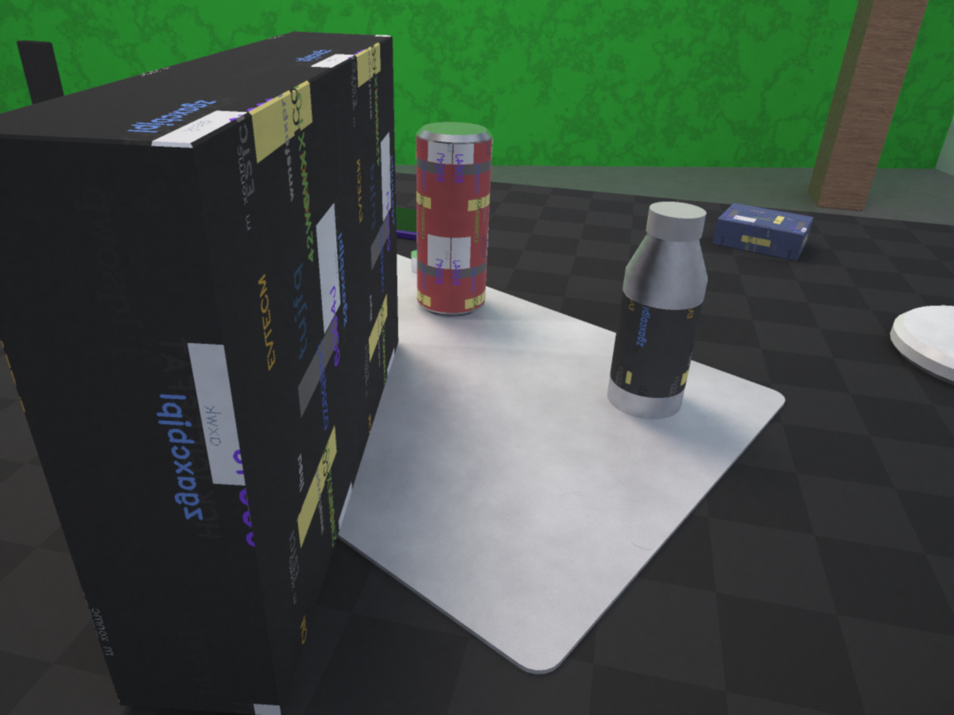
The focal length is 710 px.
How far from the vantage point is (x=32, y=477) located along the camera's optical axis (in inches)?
14.06

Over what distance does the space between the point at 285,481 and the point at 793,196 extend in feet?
12.135

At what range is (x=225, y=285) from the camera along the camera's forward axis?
17.4cm

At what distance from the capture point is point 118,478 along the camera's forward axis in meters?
0.198

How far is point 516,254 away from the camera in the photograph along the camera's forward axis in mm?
662

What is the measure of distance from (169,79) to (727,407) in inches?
13.77

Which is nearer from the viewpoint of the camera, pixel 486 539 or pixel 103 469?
pixel 103 469

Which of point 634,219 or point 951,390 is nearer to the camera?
point 951,390

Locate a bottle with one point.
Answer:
(659, 314)

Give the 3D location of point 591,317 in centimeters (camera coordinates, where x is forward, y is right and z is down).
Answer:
(54.8, 8.9, -3.1)

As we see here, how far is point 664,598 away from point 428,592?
0.331ft

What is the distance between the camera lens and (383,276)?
41.4 centimetres

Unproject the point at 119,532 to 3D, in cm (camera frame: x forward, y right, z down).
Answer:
(20.8, -10.5, 5.2)

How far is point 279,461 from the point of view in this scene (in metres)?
0.228

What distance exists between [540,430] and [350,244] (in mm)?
158

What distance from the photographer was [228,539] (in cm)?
20.7

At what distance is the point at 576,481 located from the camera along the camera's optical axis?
14.44 inches

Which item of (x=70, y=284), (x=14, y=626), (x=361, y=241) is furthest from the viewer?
(x=361, y=241)
